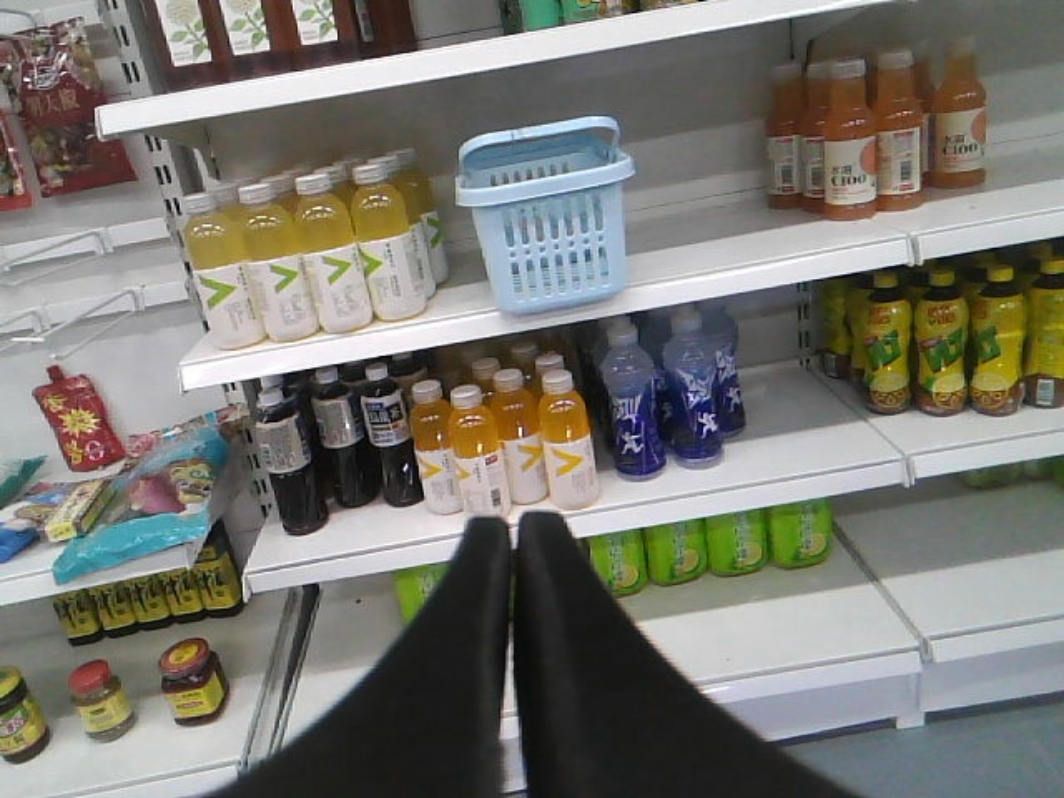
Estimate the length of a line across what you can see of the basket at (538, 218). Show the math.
Physical span ≈ 15.9 cm
Edge pixels: (476, 229), (620, 204)
Apparent span = √((620 - 476)² + (229 - 204)²) = 146 px
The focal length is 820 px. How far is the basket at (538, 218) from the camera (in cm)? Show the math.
Depth = focal length × physical span / apparent span = 820 × 15.9 / 146 = 89.3 cm
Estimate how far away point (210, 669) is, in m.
1.179
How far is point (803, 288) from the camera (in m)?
1.360
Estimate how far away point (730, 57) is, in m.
1.230
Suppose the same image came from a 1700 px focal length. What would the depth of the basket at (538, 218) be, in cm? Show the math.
Depth = focal length × physical span / apparent span = 1700 × 15.9 / 146 = 185.1 cm
